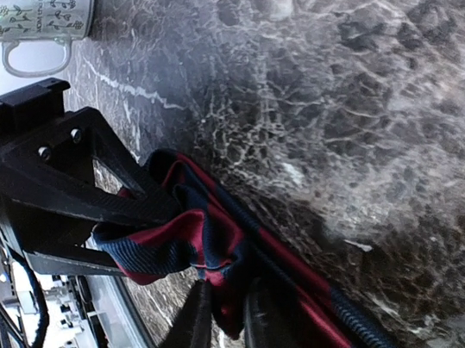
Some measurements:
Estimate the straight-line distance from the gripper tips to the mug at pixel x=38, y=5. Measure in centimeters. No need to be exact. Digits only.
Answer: 31
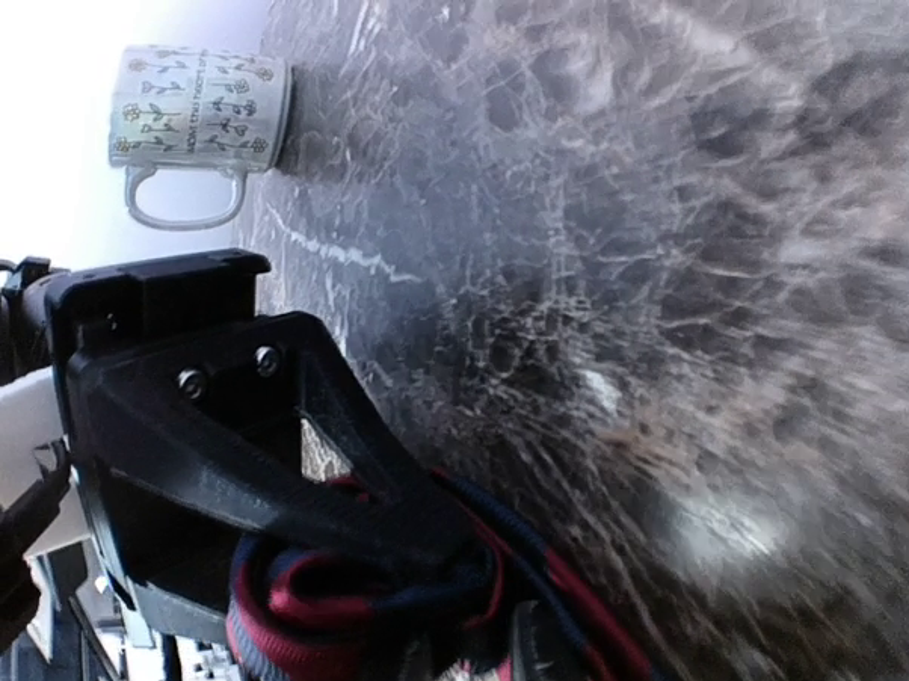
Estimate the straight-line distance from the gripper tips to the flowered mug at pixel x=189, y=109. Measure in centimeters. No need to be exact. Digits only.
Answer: 32
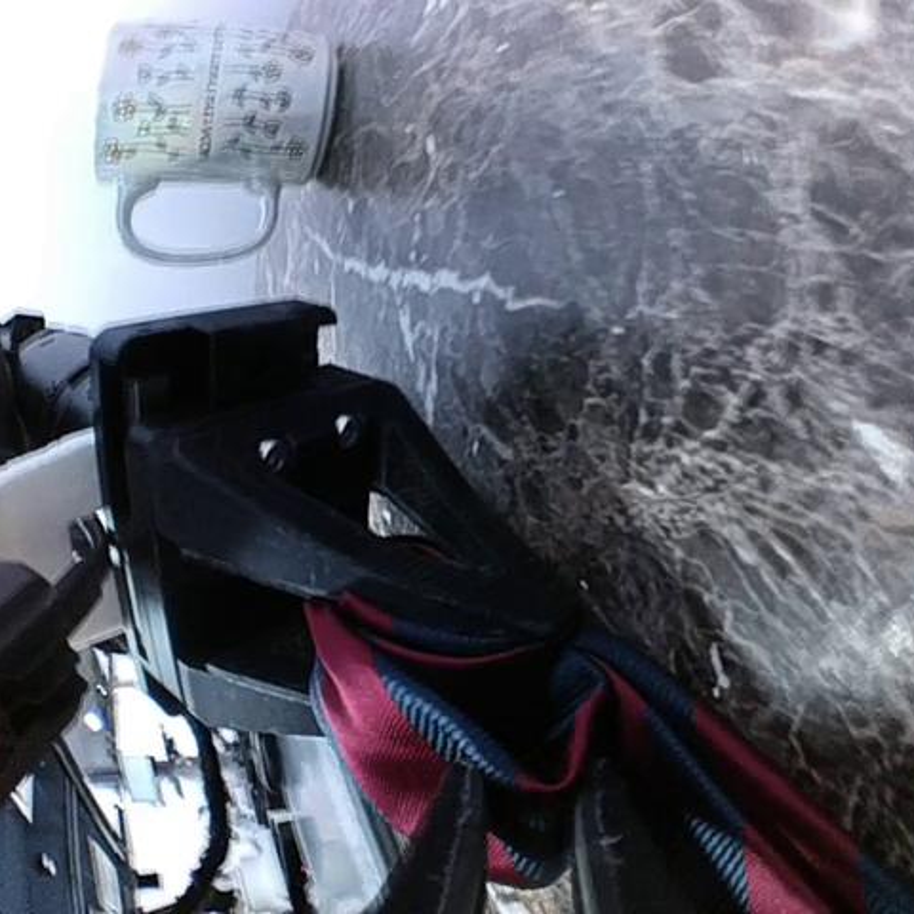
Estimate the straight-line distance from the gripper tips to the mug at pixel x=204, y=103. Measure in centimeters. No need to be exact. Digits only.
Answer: 30
